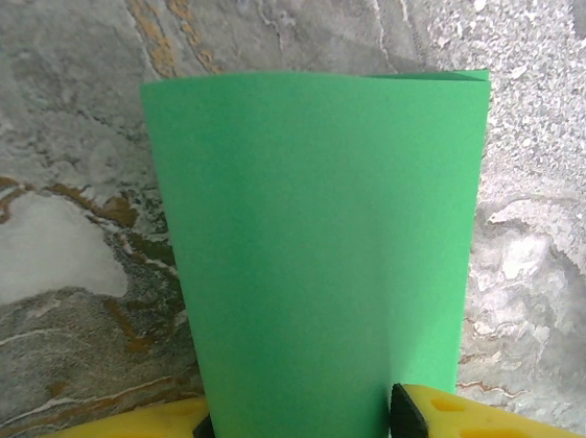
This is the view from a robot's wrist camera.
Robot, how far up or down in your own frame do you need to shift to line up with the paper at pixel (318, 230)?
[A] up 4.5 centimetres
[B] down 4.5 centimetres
A
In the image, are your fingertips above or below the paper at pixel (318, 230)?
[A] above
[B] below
B
